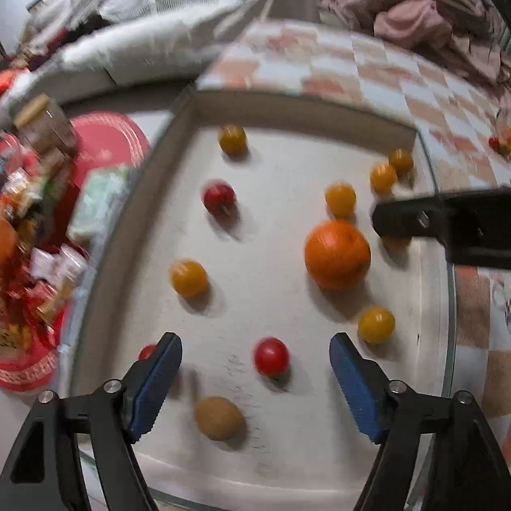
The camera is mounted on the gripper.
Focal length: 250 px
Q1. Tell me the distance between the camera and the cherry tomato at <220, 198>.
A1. ~14.9 cm.

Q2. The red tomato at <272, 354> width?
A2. ~1.8 cm.

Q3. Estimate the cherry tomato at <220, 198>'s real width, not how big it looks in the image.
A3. ~2.0 cm.

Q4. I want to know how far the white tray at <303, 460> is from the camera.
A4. ~11.4 cm.

